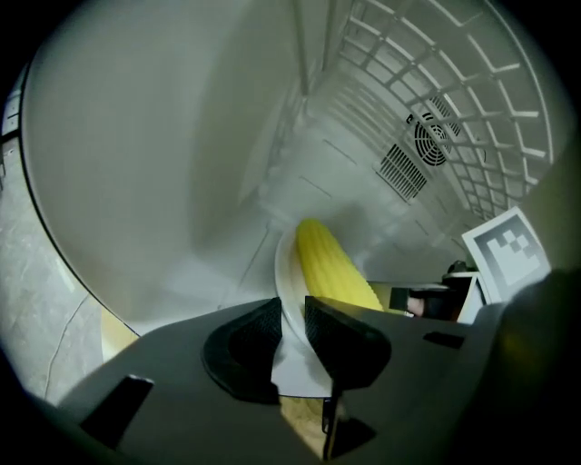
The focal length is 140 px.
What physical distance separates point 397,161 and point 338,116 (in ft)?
0.347

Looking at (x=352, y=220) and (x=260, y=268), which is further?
(x=352, y=220)

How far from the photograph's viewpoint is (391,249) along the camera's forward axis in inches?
9.00

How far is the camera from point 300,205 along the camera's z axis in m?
0.210

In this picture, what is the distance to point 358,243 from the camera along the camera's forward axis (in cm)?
23.2

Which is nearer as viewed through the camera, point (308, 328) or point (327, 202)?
point (308, 328)

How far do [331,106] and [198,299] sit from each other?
0.812ft

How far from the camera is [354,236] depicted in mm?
226

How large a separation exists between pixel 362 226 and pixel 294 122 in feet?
0.614

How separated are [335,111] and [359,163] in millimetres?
77

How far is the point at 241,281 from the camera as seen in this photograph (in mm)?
113

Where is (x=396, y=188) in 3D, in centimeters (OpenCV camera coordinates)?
(16.2, -6.7, 17.8)

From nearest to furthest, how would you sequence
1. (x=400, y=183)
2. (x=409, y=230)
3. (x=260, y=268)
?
1. (x=260, y=268)
2. (x=400, y=183)
3. (x=409, y=230)

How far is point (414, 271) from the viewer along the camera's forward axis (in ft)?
0.749

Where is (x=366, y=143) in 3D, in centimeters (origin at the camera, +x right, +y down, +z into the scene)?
(10.1, -12.1, 15.4)

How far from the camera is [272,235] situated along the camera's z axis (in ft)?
0.581

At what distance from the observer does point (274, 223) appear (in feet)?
0.640

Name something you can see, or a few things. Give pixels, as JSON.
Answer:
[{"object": "yellow corn cob", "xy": [329, 272]}, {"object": "white plate", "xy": [290, 288]}]
